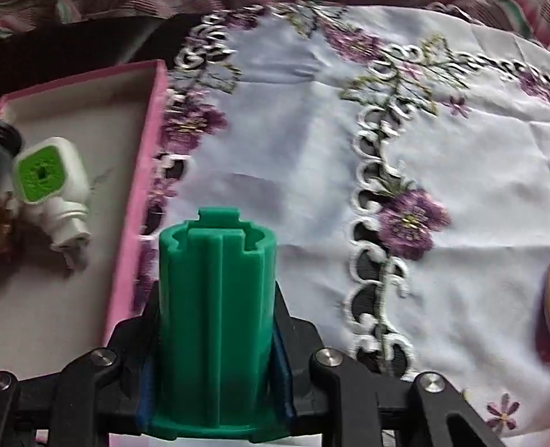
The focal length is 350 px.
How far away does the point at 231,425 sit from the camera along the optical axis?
0.082 m

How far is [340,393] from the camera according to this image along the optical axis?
6.9cm

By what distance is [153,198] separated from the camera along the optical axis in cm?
23.5

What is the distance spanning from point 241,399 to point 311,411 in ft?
0.072

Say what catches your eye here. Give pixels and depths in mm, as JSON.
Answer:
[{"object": "pink-rimmed tray", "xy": [131, 232], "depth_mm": 189}, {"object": "green ribbed plastic cylinder", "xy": [217, 312], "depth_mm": 78}, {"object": "embroidered white tablecloth", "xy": [479, 153], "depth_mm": 262}]

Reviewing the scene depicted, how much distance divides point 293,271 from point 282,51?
0.759 ft

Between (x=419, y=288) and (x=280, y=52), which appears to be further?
(x=280, y=52)

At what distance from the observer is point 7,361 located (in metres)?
0.168

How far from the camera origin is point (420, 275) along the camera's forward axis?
212mm

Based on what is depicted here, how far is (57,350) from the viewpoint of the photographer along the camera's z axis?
17.5cm

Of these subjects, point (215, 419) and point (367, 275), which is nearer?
point (215, 419)

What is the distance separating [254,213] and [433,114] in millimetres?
190

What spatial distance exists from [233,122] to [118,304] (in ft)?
0.567

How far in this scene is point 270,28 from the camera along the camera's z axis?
34.6 centimetres

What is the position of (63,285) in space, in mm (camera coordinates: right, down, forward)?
(-136, 44, 197)

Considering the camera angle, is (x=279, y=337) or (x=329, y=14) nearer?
(x=279, y=337)

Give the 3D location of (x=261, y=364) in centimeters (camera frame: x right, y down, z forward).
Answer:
(-0.3, 3.6, 8.4)

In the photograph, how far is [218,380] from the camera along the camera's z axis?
0.080 meters
